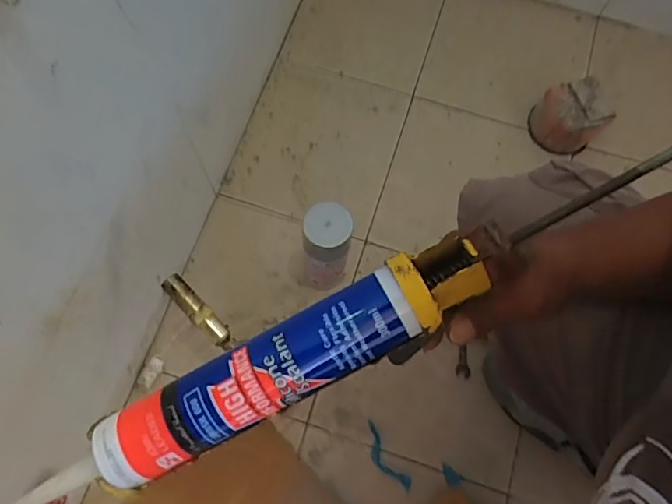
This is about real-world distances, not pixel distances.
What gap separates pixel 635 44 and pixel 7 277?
1.177 m

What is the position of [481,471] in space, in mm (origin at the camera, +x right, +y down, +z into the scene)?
(210, 317, 748)

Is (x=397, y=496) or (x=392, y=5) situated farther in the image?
(x=392, y=5)

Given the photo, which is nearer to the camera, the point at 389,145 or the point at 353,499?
the point at 353,499

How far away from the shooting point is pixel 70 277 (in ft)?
1.658

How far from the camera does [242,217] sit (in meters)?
0.873

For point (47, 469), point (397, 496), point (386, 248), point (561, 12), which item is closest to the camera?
point (47, 469)

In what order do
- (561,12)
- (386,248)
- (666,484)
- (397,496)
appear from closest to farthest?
1. (666,484)
2. (397,496)
3. (386,248)
4. (561,12)

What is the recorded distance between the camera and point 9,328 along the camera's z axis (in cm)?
44.3

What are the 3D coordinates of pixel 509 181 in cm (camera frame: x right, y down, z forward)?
(17.0, -6.9, 50.4)

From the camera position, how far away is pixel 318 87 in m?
0.968

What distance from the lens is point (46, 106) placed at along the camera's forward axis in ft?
1.374

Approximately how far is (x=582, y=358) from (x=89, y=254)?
49.7cm

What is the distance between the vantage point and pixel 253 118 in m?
0.896

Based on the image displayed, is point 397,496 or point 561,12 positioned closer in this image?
point 397,496

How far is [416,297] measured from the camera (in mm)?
307

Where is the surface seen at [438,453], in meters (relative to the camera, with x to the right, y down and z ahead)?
(0.149, 0.294, 0.755)

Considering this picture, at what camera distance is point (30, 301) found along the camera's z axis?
0.453m

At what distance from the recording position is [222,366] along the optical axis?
0.320 meters

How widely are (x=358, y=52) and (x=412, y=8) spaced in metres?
0.153

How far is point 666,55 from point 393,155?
24.34 inches

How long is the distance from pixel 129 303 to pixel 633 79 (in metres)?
1.050

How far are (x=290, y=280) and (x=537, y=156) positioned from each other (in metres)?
0.513
